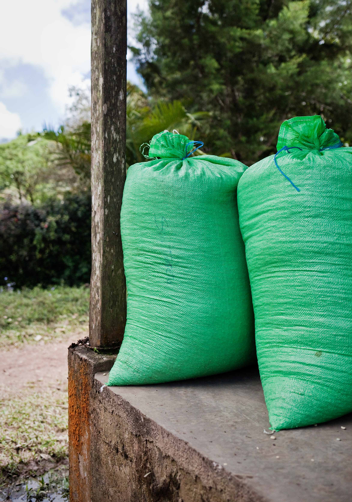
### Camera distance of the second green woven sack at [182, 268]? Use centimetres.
About 172 cm from the camera.

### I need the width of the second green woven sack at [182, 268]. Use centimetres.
About 38 cm, judging by the image.

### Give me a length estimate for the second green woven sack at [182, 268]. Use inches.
It's about 30 in long.

